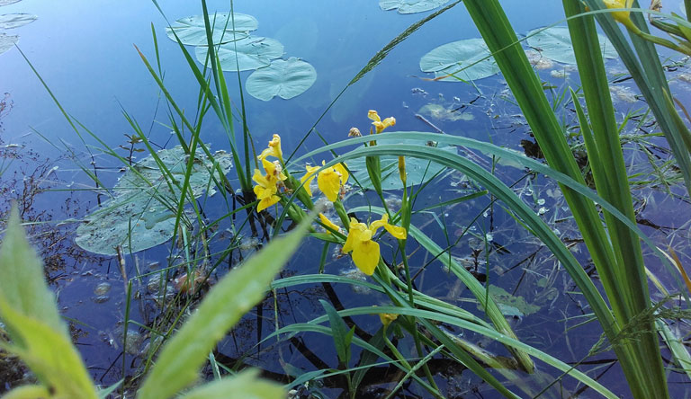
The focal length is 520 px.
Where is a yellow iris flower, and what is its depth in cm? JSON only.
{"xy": [366, 243], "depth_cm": 59.5}
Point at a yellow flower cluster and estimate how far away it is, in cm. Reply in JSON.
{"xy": [271, 176], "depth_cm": 61.9}
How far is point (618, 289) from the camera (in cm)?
54.2
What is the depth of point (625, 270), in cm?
53.6
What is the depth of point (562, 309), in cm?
72.9
